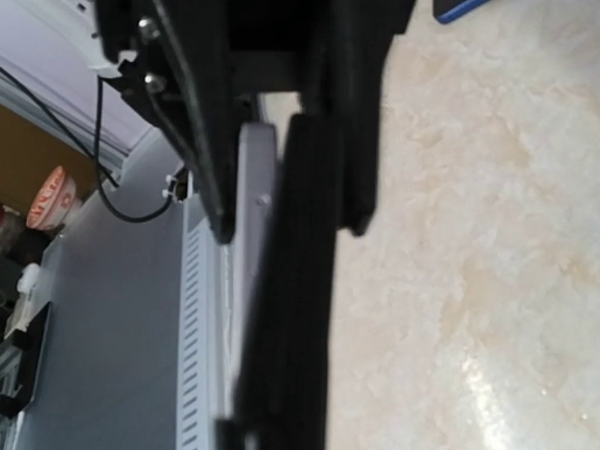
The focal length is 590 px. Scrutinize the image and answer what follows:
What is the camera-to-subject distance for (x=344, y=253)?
1.321ft

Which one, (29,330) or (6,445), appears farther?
(29,330)

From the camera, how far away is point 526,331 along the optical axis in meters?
0.275

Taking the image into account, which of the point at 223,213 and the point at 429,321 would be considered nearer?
the point at 223,213

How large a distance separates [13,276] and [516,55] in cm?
357.0

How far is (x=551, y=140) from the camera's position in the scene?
31.7 cm

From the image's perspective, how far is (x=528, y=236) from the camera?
301 mm

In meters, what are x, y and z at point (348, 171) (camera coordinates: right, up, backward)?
(0.011, 0.012, -0.131)

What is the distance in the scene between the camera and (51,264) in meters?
0.917

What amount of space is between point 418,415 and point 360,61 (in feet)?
0.706

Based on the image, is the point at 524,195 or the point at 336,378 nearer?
the point at 524,195

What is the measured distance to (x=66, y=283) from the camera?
0.809 m

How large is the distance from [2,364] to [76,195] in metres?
0.295

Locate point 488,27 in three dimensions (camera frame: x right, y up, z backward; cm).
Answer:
(13.5, 14.0, -40.4)

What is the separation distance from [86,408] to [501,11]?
1.723 ft

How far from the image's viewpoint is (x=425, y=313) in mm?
326

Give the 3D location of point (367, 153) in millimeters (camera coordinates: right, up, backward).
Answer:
(15, 16, -132)

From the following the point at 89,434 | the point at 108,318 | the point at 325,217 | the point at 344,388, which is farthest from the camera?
the point at 108,318

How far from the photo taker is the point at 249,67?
0.182 m

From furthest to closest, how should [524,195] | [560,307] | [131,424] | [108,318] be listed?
[108,318], [131,424], [524,195], [560,307]

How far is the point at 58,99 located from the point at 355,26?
782 mm

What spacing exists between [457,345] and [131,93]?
374 millimetres

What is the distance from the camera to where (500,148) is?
0.344m
